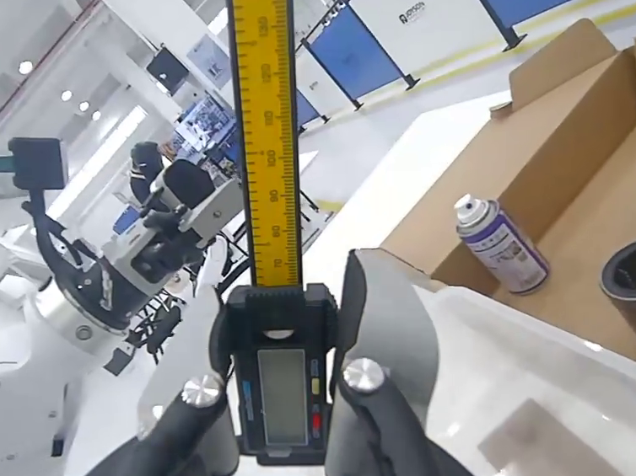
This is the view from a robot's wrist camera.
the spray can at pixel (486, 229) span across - 4.1 centimetres.
